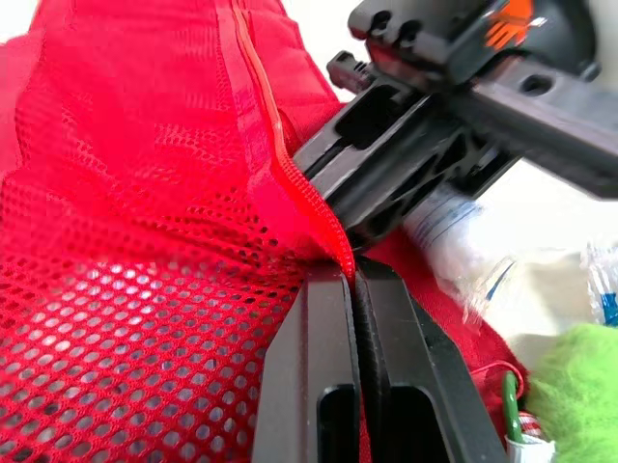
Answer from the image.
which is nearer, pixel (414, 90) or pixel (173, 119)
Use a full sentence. Between pixel (414, 90) and pixel (173, 119), the one more in the foreground is pixel (414, 90).
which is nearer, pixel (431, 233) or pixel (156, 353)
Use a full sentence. Between pixel (431, 233) and pixel (156, 353), the one more in the foreground is pixel (156, 353).
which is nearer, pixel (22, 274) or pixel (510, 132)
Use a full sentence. Between pixel (22, 274) and pixel (510, 132), the one more in the foreground is pixel (510, 132).
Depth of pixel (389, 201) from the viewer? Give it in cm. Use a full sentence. From the lens, pixel (389, 201) is about 9.7cm away.
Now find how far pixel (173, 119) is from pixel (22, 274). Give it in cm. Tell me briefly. Straight-line distance, pixel (22, 274) to pixel (173, 119): 7.0cm.
